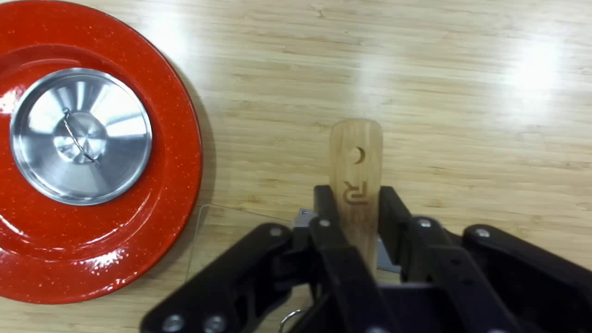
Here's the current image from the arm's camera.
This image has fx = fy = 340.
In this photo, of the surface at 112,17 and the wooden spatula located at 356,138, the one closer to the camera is the wooden spatula located at 356,138.
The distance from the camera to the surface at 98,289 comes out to 29 cm.
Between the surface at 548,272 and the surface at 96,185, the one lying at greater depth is the surface at 96,185.
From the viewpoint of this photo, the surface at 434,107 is 32 cm away.
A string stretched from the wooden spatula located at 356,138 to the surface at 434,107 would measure 20 cm.
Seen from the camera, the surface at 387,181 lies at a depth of 32 cm.
